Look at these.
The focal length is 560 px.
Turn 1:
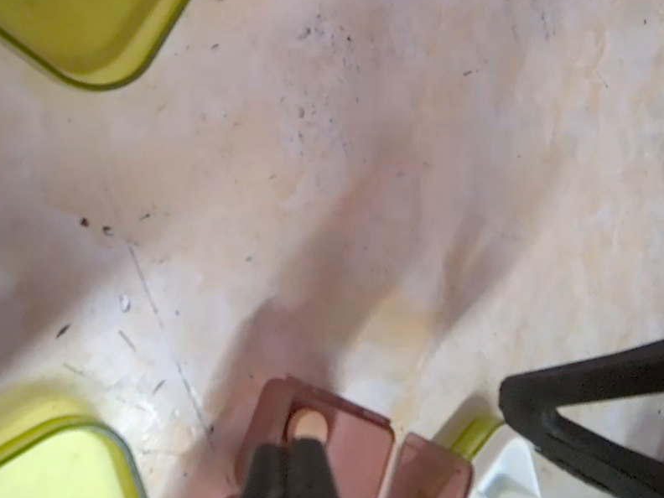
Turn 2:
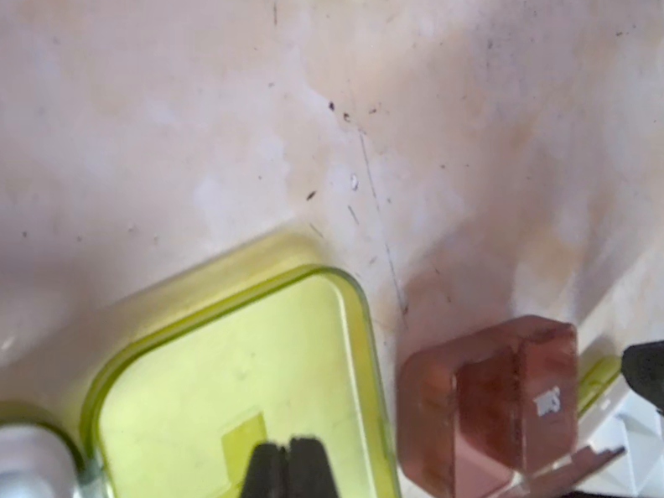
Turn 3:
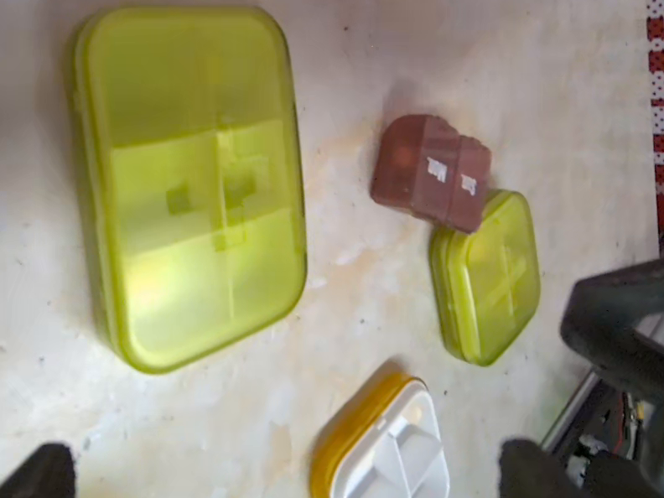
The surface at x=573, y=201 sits 408 mm from the camera.
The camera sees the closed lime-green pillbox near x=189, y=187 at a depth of 156 mm.
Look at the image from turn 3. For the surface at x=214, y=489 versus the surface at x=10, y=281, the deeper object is the surface at x=214, y=489.
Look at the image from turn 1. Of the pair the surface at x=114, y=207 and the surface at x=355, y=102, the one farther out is the surface at x=355, y=102.
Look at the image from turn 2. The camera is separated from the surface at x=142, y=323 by 121 mm.
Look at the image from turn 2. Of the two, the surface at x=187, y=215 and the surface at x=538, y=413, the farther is the surface at x=538, y=413.
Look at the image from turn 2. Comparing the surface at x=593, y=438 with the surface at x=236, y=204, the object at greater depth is the surface at x=593, y=438.
